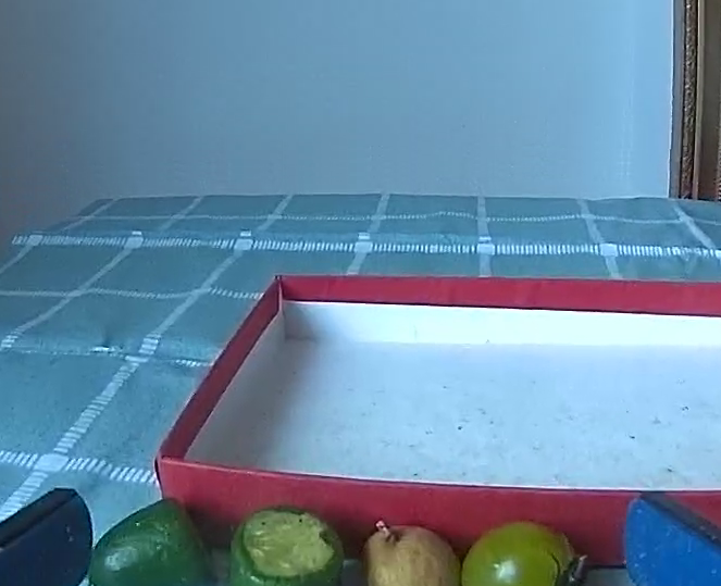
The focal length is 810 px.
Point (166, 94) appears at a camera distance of 89.8 centimeters.
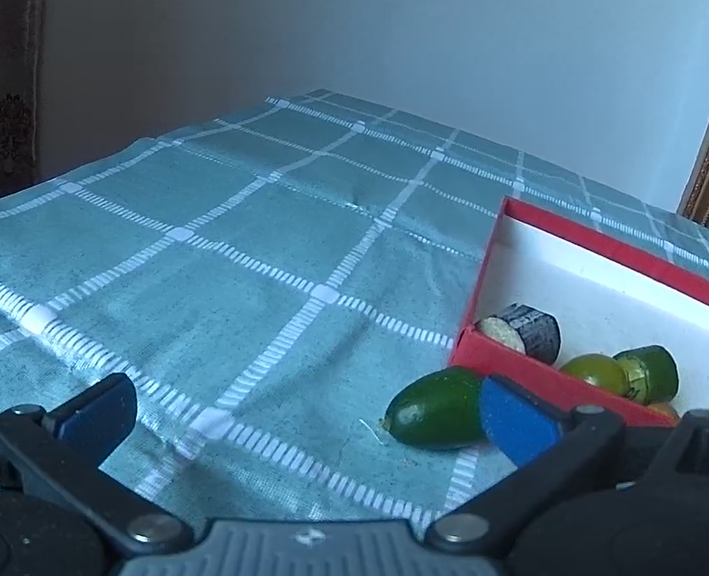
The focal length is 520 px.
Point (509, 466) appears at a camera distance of 19.3 centimeters.
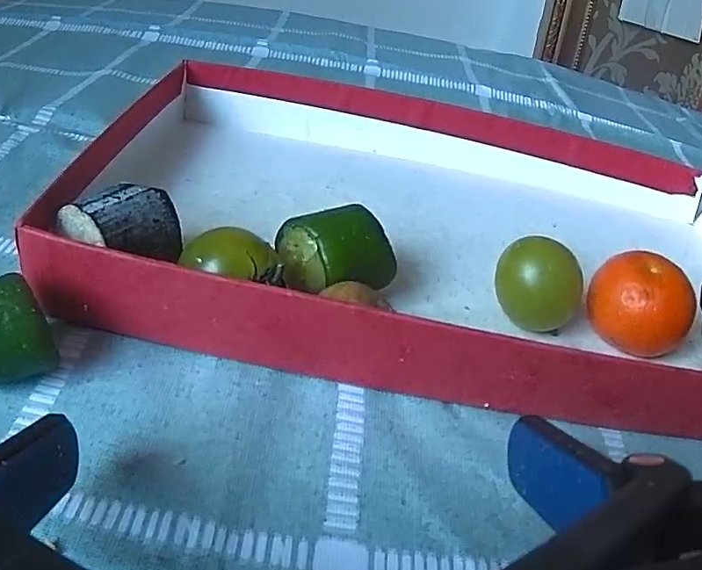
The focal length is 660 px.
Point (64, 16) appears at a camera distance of 52.6 centimeters.
